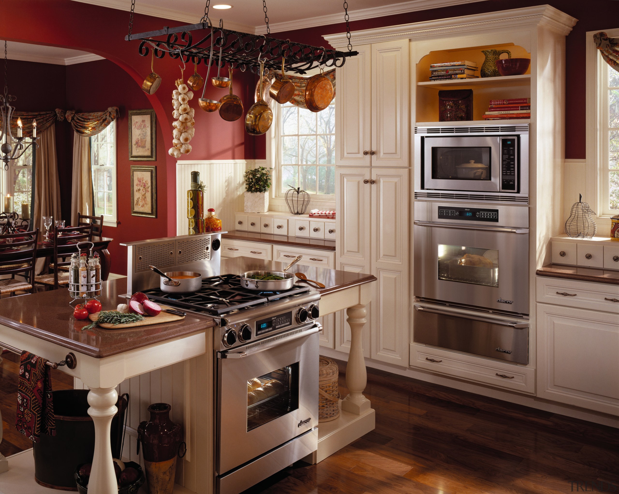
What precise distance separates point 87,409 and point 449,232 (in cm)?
246

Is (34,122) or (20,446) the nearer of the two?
(20,446)

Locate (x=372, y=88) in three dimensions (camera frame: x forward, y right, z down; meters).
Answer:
(4.17, 0.45, -1.13)

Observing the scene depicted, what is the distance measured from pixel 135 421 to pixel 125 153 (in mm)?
4476

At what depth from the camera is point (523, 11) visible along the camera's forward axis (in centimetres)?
345

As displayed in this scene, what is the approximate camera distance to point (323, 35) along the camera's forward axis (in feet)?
15.1

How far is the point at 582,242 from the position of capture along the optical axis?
3705 millimetres

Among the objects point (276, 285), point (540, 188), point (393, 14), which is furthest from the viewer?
point (393, 14)

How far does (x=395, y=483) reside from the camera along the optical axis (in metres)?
2.85

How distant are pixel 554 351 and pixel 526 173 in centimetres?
110

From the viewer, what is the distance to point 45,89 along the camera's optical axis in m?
7.34

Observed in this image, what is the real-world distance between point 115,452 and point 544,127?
9.93 feet

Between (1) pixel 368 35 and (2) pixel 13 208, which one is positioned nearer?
(1) pixel 368 35

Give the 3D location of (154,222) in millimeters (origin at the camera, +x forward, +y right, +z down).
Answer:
(6246, -1654, -264)

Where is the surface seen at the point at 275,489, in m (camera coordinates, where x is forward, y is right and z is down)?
(2.78, -0.16, 1.15)

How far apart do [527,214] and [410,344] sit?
4.05 ft

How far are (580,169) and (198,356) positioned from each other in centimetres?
290

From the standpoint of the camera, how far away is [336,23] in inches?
196

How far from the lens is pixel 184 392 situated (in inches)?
98.5

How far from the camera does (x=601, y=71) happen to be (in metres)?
3.79

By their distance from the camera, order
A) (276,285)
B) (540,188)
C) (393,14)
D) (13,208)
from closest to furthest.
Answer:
(276,285)
(540,188)
(393,14)
(13,208)

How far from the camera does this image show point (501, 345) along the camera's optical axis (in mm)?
3758

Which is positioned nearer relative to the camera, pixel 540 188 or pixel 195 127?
pixel 540 188
